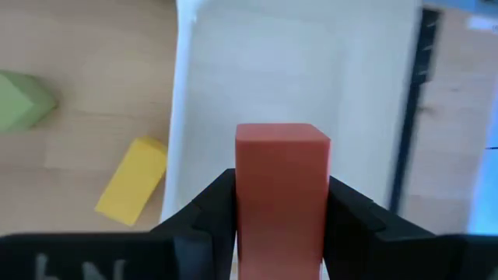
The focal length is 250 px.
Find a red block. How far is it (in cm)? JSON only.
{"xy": [282, 195], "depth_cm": 8.1}
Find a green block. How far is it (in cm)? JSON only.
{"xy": [23, 102], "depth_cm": 17.0}
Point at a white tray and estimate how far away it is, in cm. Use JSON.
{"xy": [296, 71], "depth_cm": 23.1}
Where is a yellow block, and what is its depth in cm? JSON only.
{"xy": [133, 180], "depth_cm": 18.3}
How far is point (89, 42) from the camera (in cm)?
19.9
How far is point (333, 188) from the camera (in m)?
0.083
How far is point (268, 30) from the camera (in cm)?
22.4
